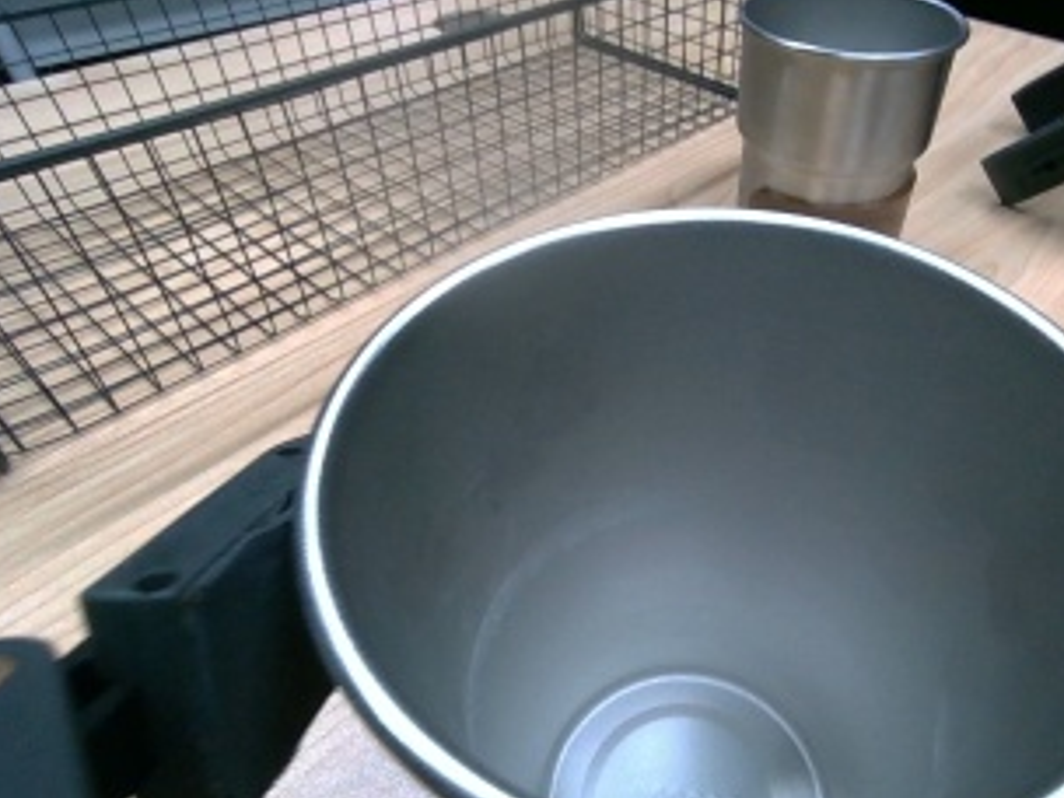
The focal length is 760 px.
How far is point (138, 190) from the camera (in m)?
0.332
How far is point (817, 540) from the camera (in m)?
0.121
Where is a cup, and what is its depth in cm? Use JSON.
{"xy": [806, 141], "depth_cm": 25.8}
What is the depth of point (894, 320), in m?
0.096
